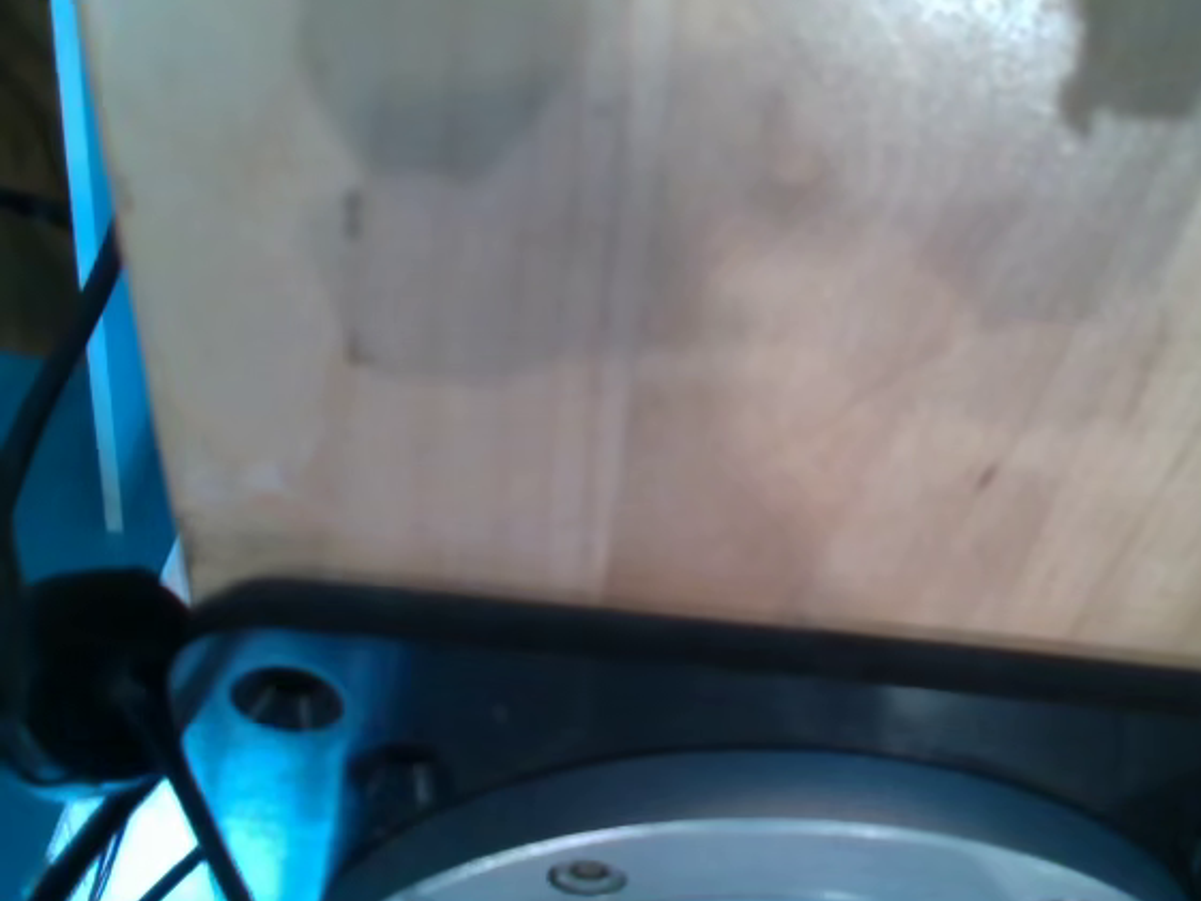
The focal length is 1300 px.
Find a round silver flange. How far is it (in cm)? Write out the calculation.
Position in the image: (797, 842)
Edge pixels: (409, 841), (1120, 841)
Apparent size = 1120 - 409 = 711 px
Real size ≈ 8.0 cm
Depth = focal length · real size / apparent size = 1300 · 8.0 / 711 = 14.6 cm
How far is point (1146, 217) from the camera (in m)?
0.105
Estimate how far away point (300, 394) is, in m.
0.119
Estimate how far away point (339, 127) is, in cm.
10.0
